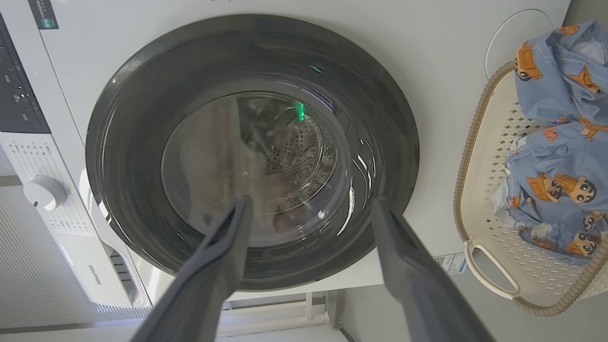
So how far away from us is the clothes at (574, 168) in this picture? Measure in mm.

361 millimetres

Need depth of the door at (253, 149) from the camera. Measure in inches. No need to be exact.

19 inches

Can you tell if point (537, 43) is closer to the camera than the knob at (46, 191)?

yes

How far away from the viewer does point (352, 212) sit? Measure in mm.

521 millimetres

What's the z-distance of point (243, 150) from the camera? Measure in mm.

491 millimetres

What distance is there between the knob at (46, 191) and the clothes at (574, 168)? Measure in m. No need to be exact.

0.69 metres

